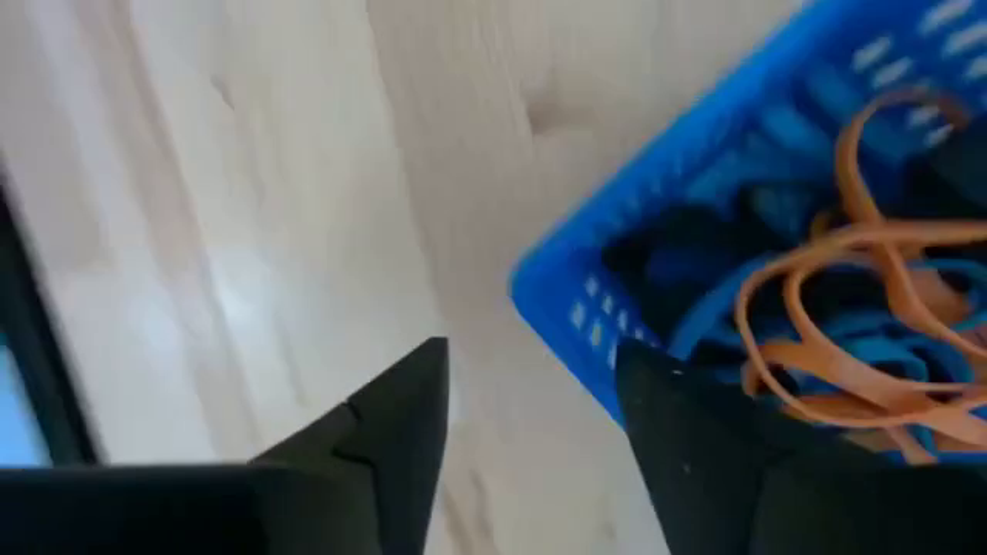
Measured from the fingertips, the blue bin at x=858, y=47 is 12.0 cm away.
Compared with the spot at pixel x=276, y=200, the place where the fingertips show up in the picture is lower.
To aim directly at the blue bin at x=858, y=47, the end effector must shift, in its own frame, up.
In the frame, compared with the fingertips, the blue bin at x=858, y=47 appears higher.
